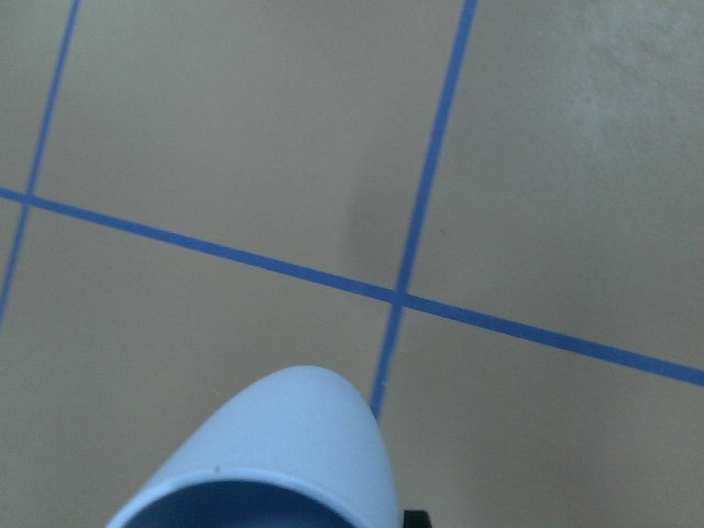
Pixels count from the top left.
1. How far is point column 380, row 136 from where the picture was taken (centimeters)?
It's 40 cm away.
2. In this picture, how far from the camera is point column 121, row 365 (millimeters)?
450 mm from the camera.
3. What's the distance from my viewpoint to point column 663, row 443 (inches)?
I'd say 13 in.
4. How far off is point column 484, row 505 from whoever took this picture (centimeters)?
35 cm, roughly.
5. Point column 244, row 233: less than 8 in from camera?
no
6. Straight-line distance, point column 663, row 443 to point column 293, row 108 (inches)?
That's roughly 14 in.
